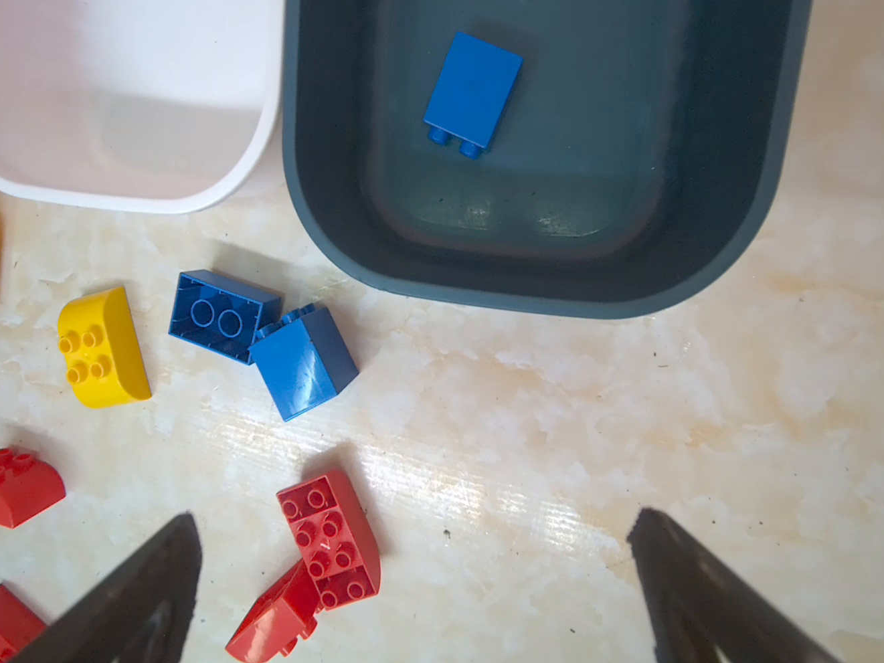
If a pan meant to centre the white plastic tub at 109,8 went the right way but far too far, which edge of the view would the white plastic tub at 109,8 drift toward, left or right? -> Right.
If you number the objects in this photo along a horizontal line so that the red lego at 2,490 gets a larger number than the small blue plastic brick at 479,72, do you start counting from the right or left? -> Right.
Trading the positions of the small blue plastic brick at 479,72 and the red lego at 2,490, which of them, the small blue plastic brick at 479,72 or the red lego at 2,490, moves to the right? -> The red lego.
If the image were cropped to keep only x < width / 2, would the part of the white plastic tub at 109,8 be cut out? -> No.
